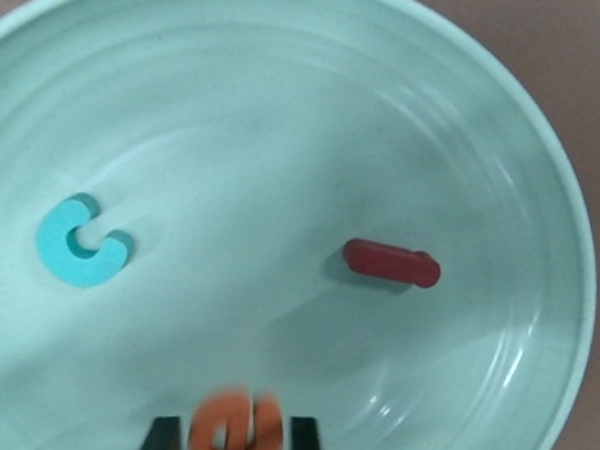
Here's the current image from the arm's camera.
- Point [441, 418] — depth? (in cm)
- 18.9 centimetres from the camera.
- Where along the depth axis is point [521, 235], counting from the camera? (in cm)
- Roughly 16.7 centimetres.
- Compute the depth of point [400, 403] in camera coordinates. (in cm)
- Point [400, 403] sits about 18.9 centimetres away.
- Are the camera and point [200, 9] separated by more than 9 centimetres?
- Yes.
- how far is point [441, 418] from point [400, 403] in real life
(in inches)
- My estimate is 0.5 inches.
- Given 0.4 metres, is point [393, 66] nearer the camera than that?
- Yes.
